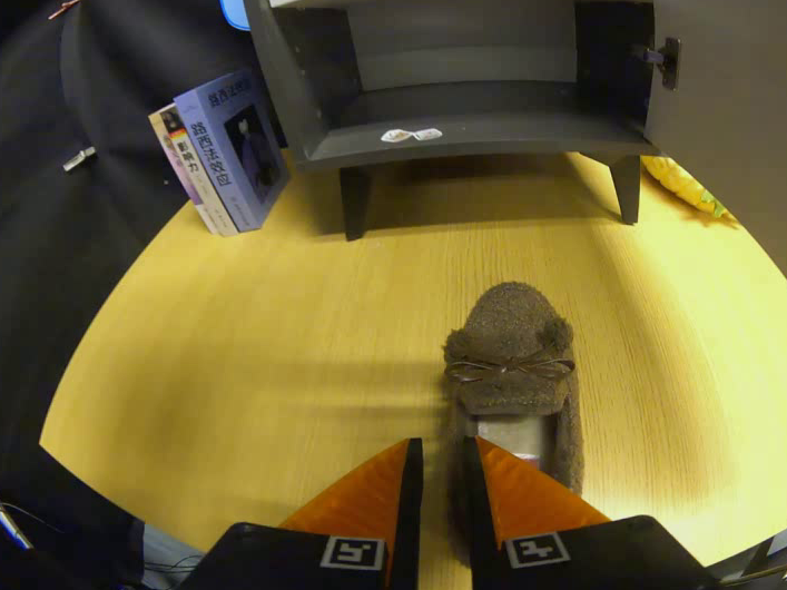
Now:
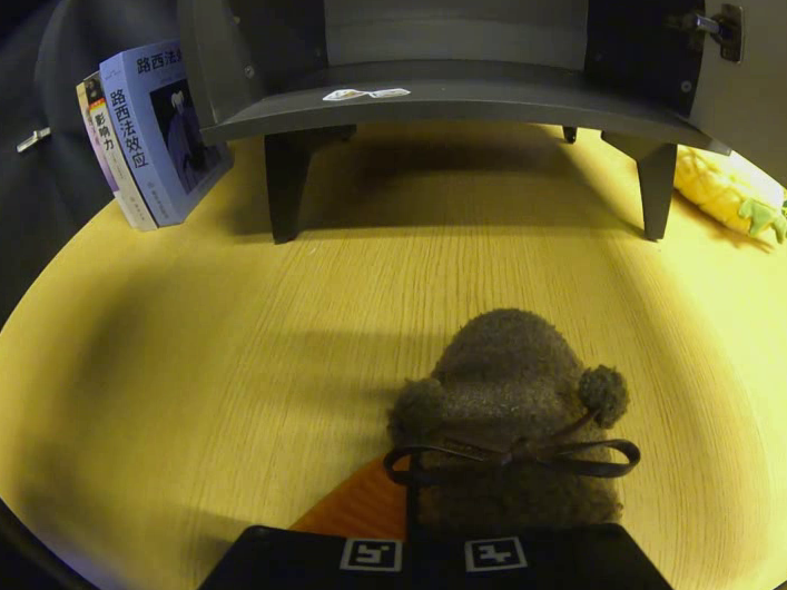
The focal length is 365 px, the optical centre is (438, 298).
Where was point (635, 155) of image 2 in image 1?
[607, 163]
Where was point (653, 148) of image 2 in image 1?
[620, 158]
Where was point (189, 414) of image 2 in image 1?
[305, 359]
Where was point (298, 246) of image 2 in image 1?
[365, 242]
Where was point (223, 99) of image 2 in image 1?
[305, 138]
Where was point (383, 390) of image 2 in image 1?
[440, 331]
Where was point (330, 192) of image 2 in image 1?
[384, 198]
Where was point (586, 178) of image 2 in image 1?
[580, 176]
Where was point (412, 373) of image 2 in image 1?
[458, 320]
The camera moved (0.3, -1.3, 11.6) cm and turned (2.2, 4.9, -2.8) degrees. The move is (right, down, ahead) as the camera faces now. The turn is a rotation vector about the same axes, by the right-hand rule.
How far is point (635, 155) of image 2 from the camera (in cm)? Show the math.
Same point in image 1: (607, 163)
Lens distortion: too large to triangulate
Depth by eye ≈ 23.8 cm
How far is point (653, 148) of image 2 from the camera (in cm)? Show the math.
Same point in image 1: (620, 158)
Lens distortion: too large to triangulate
Depth by eye ≈ 22.6 cm
